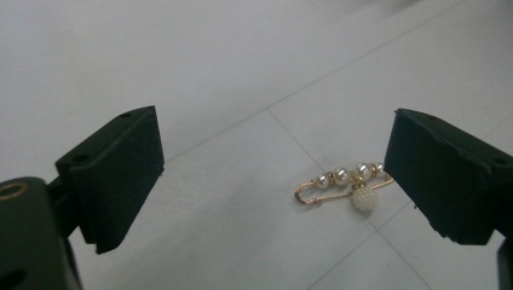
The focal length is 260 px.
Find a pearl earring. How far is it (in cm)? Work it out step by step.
Position in the image: (343, 178)
Edges: (298, 187), (381, 187)
Size in the image = 381 - 298 = 83 px
Real size ≈ 4.5 cm
Distance from the camera = focal length × real size / size in the image = 260 × 4.5 / 83 = 14.1 cm
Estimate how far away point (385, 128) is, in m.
0.162
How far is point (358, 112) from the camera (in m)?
0.168
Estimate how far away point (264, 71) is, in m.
0.186
